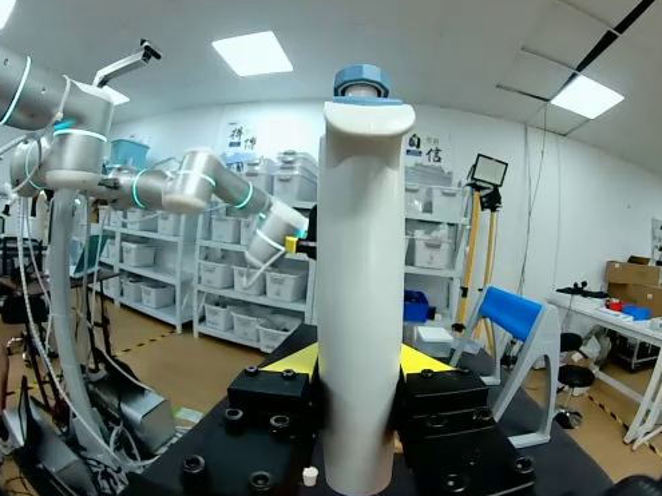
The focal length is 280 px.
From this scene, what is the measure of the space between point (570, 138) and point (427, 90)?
75.82 inches

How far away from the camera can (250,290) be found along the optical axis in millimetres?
2414

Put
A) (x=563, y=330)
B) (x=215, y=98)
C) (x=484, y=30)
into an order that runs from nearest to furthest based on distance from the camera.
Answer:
1. (x=484, y=30)
2. (x=563, y=330)
3. (x=215, y=98)

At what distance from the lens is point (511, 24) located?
1.115 metres

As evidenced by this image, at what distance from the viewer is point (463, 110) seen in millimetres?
2499

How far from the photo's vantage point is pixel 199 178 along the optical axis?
2.313 ft

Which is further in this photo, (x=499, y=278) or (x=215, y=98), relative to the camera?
(x=215, y=98)

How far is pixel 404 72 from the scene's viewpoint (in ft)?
6.832

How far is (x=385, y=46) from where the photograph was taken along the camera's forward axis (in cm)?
175.6

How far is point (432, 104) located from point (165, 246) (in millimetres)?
3535

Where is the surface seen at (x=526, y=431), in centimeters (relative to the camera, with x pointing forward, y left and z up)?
(36.6, -37.0, -36.8)

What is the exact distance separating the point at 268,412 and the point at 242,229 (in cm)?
251.4

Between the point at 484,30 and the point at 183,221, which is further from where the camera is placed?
the point at 183,221

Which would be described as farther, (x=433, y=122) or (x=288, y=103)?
(x=288, y=103)

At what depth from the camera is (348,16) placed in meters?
1.473

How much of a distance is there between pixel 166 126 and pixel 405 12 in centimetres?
335.9

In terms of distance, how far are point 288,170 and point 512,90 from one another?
2.174 metres

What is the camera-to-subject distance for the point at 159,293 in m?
2.760

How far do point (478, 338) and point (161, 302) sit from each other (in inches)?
128.55

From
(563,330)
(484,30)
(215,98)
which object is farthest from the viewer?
(215,98)

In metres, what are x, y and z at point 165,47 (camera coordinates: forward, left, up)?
(1.750, 1.582, 1.789)

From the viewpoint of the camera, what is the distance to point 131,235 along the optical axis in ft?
10.075

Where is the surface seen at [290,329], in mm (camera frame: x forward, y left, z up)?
(2388, 360, -710)
